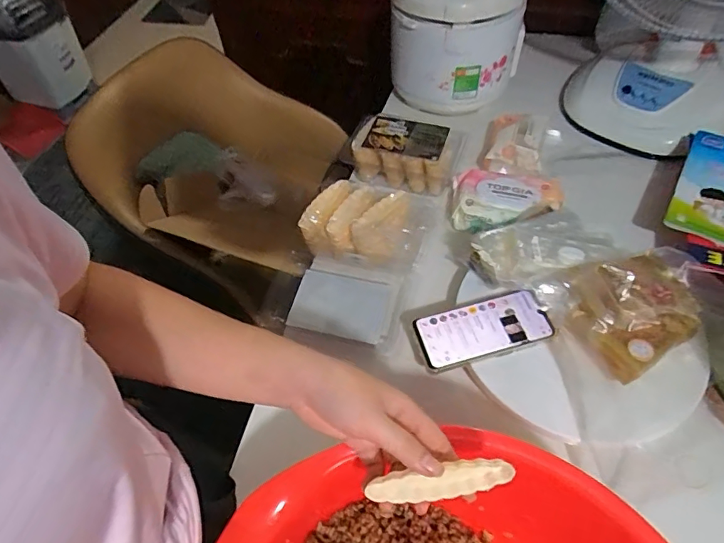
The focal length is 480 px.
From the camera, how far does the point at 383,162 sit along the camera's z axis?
0.809 meters

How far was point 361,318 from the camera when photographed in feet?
2.221

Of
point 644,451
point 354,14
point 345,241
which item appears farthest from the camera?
point 354,14

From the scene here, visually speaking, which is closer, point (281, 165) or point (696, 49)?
point (696, 49)

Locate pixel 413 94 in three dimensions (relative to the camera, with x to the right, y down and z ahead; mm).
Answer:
(102, -355, 966)

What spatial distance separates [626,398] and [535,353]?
4.23 inches

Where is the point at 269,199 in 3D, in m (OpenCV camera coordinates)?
(-0.195, -0.153, 1.018)

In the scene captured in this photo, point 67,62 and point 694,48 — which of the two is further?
point 67,62

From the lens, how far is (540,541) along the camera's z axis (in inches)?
17.63

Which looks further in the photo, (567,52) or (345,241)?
(567,52)

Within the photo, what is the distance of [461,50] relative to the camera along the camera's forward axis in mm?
851

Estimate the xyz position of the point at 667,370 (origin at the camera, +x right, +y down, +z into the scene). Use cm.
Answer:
(35.9, 11.6, 56.5)

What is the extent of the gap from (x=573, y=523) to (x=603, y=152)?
0.699m

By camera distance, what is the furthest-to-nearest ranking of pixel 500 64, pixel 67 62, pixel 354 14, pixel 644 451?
1. pixel 67 62
2. pixel 354 14
3. pixel 500 64
4. pixel 644 451

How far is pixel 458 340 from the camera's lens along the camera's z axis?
23.68 inches

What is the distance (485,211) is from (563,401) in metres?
0.305

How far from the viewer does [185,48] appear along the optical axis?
43.90 inches

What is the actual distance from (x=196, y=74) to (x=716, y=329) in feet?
3.693

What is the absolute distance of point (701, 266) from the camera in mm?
623

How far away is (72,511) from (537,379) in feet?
1.628

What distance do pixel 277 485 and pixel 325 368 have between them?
127 mm

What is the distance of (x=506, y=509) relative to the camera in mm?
460

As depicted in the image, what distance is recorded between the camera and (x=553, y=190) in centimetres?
75.7
